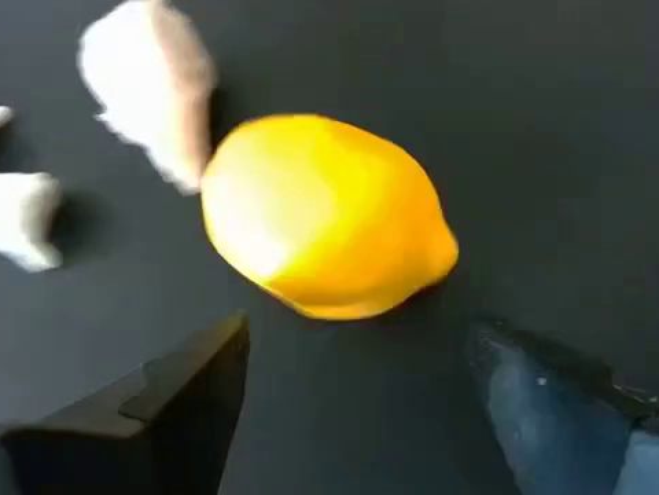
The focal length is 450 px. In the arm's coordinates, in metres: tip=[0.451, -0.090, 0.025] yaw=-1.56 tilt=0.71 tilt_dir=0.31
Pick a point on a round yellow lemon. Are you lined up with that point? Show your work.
Round yellow lemon: at (327, 217)
Going straight down, the gripper lands at: (375, 342)
Error right in the image ≈ -0.004 m
Error up in the image ≈ 0.021 m
Image right, in the arm's axes = (cos(yaw), sin(yaw)) = (cos(-1.56), sin(-1.56)) = (0.011, -1.000)
Image up, in the arm's axes = (-sin(yaw), cos(yaw)) = (1.000, 0.011)
Move = error right · image right + error up · image up = -0.004 · (0.011, -1.000) + 0.021 · (1.000, 0.011) = (0.021, 0.004) m
Target = tip + move = (0.451, -0.090) + (0.021, 0.004) = (0.472, -0.086) m
Distance to move = √(0.021² + 0.004²) = 0.021 m
Lined up (within 0.02 m)? 0.021 ≥ 0.02, so no
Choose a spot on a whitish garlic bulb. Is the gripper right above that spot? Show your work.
Whitish garlic bulb: at (158, 90)
Going straight down, the gripper lands at: (375, 342)
Error right in the image ≈ -0.067 m
Error up in the image ≈ 0.083 m
Image right, in the arm's axes = (cos(yaw), sin(yaw)) = (cos(-1.56), sin(-1.56)) = (0.011, -1.000)
Image up, in the arm's axes = (-sin(yaw), cos(yaw)) = (1.000, 0.011)
Move = error right · image right + error up · image up = -0.067 · (0.011, -1.000) + 0.083 · (1.000, 0.011) = (0.082, 0.068) m
Target = tip + move = (0.451, -0.090) + (0.082, 0.068) = (0.533, -0.022) m
Distance to move = √(0.082² + 0.068²) = 0.107 m
Lined up (within 0.02 m)? 0.107 ≥ 0.02, so no
